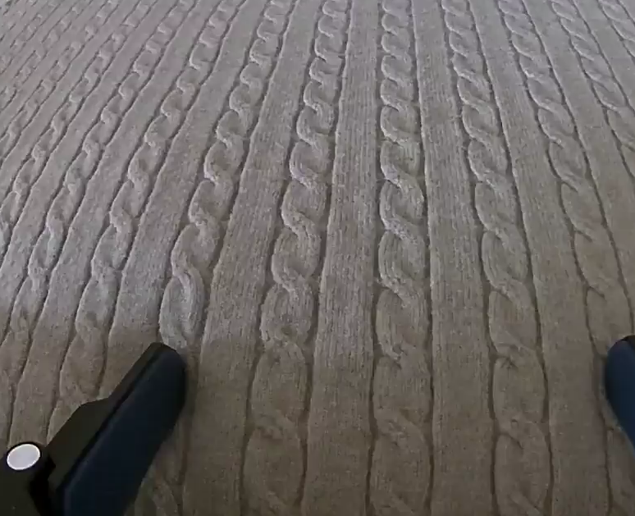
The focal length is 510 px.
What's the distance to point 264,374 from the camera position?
0.120 meters

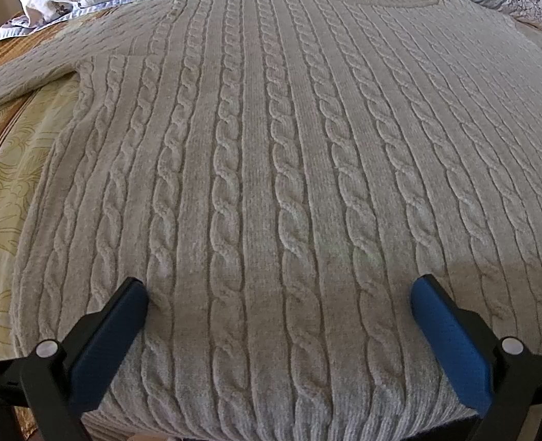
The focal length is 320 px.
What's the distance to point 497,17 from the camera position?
0.265 meters

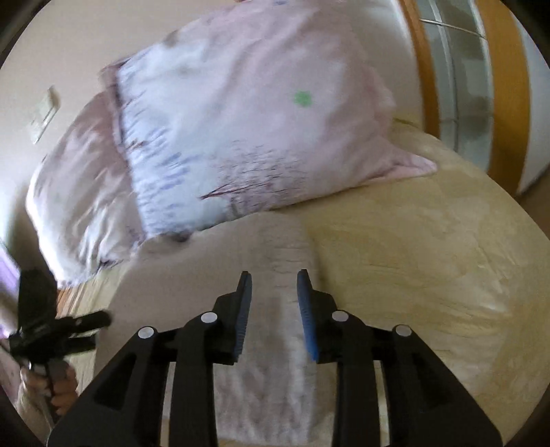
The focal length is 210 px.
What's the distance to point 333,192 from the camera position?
0.264 meters

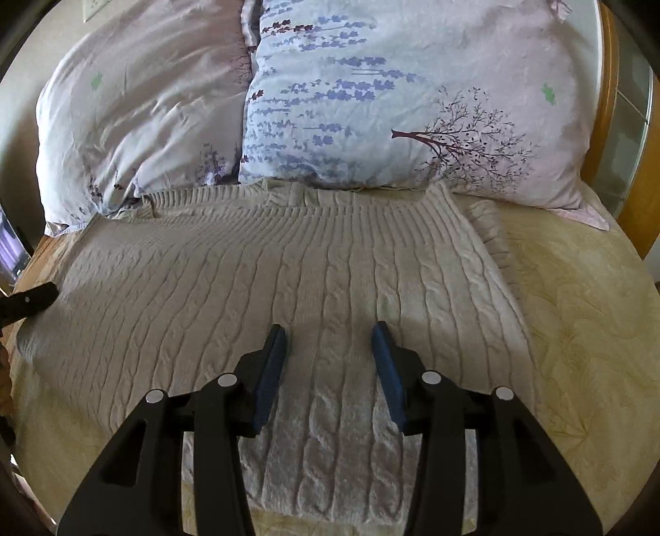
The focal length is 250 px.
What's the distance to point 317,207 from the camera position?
0.209 meters

